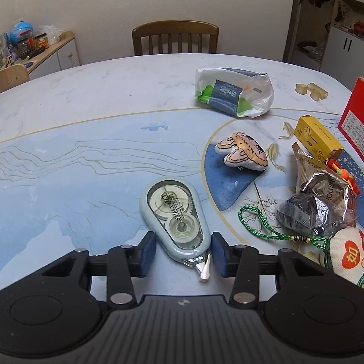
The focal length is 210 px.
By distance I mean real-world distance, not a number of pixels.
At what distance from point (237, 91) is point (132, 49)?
1.022 m

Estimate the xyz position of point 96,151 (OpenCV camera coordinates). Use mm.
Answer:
(-105, -38, 242)

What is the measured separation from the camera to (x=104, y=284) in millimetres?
138

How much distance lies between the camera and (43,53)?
600 millimetres

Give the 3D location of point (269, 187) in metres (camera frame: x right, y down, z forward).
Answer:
(0.093, 0.006, 0.209)

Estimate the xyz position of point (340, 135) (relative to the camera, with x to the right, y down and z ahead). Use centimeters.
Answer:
(27.9, -8.5, 28.5)

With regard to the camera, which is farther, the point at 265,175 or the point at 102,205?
the point at 265,175

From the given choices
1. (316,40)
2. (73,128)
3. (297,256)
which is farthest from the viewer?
(316,40)

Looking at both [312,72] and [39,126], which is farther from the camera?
[312,72]

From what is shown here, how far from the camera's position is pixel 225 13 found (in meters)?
0.888

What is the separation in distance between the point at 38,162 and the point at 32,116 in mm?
162

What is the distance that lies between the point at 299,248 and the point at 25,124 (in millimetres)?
454

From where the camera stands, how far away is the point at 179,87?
0.352 m

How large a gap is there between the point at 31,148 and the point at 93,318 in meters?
0.300

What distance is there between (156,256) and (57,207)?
0.119 m

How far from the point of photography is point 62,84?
1.297 feet

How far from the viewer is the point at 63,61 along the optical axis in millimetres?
744

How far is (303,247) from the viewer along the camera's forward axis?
159 millimetres

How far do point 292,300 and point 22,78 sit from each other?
766 mm

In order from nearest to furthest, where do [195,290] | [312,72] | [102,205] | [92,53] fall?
1. [195,290]
2. [102,205]
3. [312,72]
4. [92,53]

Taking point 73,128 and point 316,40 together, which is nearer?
point 73,128

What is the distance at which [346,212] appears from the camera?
5.76 inches

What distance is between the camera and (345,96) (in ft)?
1.357
